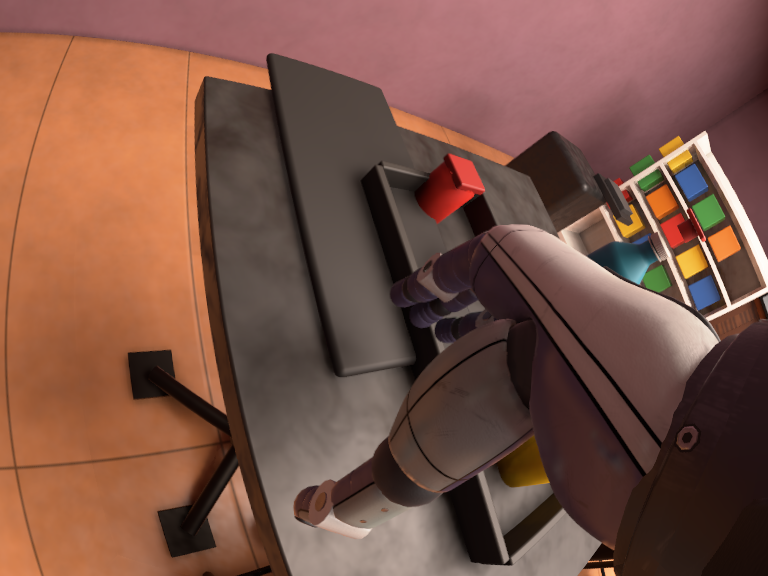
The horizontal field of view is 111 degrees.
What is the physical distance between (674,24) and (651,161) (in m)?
1.051

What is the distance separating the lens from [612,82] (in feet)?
7.634

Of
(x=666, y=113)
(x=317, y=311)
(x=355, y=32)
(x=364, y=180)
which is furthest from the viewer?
(x=666, y=113)

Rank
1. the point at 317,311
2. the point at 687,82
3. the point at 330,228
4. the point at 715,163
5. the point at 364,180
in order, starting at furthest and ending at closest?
the point at 687,82 > the point at 715,163 > the point at 364,180 > the point at 330,228 > the point at 317,311

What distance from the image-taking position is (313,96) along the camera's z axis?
0.320 meters

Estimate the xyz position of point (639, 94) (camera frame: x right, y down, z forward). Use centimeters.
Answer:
(210.8, -159.7, 250.9)

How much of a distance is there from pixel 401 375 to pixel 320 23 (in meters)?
1.790

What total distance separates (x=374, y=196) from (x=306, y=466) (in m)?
0.195

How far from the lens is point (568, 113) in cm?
262.2

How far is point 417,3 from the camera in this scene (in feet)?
4.958

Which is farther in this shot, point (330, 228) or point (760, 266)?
point (760, 266)

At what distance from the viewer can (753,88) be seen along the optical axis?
2542mm

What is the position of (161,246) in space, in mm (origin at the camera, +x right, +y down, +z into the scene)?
(-652, -122, 1027)

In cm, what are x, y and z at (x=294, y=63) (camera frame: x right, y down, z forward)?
(-8.5, -21.3, 32.6)

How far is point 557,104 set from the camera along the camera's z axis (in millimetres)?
2491

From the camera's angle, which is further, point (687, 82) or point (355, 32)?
point (687, 82)

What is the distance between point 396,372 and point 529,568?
0.204 m

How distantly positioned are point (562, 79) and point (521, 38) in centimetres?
58.6

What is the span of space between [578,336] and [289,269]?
0.660 feet

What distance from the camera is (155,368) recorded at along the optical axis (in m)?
0.844

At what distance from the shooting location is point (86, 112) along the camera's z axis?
997 millimetres

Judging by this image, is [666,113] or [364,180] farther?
[666,113]

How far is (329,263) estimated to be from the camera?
0.251 metres
